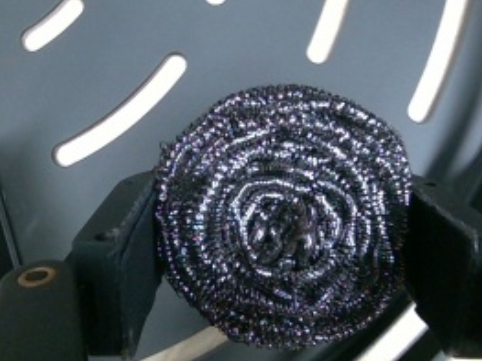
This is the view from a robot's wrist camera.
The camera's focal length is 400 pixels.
Camera-to-round steel scrubber near x=284, y=169 range?
3.2 inches
Looking at the picture, what's the actual width of the round steel scrubber near x=284, y=169?
2.1 inches
